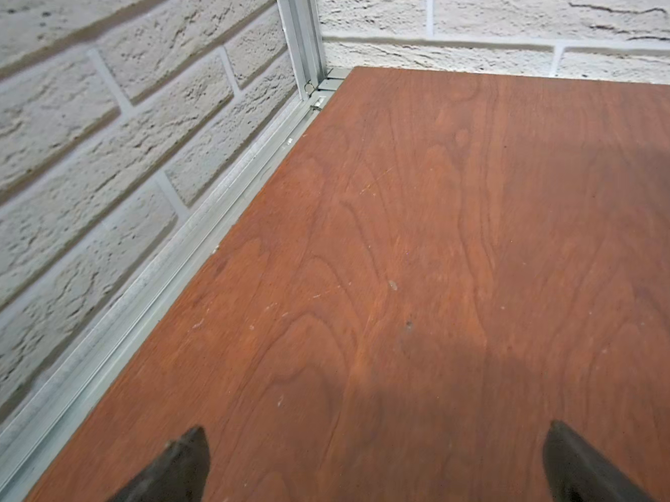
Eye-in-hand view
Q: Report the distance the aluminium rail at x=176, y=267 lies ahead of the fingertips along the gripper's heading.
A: Estimated 166 millimetres.
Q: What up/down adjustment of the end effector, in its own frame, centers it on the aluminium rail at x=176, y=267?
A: Go 47 millimetres down.
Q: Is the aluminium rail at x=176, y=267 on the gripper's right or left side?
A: Looks like left.
